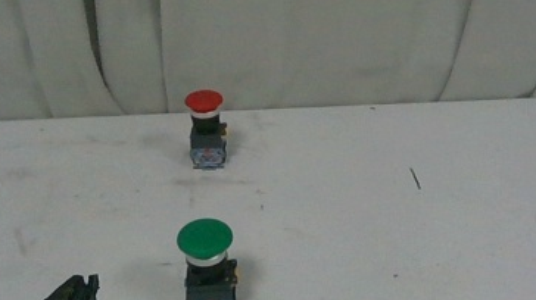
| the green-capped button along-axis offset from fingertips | 0.244 m |
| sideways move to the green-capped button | 0.049 m left |
